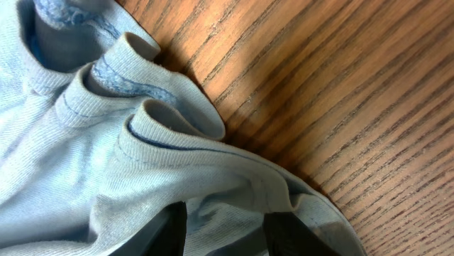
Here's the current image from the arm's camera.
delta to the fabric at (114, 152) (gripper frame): Left 4.2 cm, then up 2.5 cm, then forward 0.4 cm
